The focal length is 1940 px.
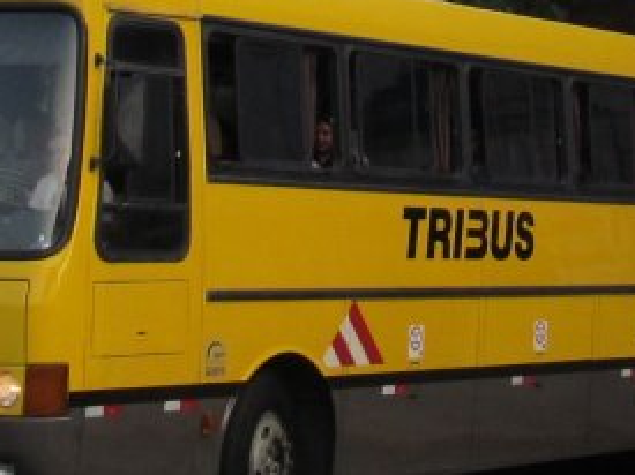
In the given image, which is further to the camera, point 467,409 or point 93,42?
point 467,409

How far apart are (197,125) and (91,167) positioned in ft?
2.89

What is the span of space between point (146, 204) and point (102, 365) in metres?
0.87

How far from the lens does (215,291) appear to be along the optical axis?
10.1 metres

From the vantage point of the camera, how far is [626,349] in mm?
14025

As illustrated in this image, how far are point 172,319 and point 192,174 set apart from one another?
76 cm

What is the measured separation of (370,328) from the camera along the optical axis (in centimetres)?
1134

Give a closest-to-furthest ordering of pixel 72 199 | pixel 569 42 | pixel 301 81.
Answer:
pixel 72 199, pixel 301 81, pixel 569 42

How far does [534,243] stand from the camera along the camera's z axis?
1296cm

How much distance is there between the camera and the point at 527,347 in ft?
42.2

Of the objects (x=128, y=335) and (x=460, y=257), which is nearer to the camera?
(x=128, y=335)

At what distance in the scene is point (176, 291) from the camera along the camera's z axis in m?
9.79

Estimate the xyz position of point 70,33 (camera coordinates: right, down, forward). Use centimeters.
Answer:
(-120, -99, 941)

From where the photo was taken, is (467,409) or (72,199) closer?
(72,199)

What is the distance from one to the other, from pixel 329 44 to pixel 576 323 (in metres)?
3.29

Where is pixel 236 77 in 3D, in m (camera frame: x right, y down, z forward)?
(-0.43, -0.86, 10.38)

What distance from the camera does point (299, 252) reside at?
10.8 meters

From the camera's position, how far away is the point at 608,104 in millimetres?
13928

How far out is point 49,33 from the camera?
30.9 ft

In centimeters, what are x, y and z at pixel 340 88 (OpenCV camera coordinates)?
(13, -86, 1121)

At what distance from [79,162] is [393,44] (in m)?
3.06

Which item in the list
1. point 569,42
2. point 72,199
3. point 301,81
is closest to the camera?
point 72,199

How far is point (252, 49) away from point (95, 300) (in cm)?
197
